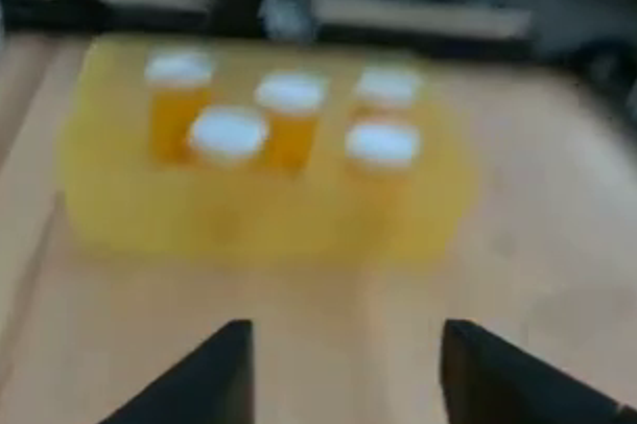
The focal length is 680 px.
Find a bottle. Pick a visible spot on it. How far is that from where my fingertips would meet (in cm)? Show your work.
Where the fingertips would meet: at (346, 343), depth: about 10.9 cm
Bottle: at (178, 76), depth: about 46.6 cm
Forward = object depth - fingertip depth = 46.6 - 10.9 = 35.7 cm
Right of the fingertips: about -8.1 cm
Down from the fingertips: about -12.4 cm
Straight-line distance = sqrt(forward^2 + right^2 + down^2) = sqrt(35.7^2 + (-8.1)^2 + (-12.4)^2) = 38.7 cm
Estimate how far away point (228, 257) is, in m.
0.416
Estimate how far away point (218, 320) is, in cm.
37.1
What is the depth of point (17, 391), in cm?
31.6
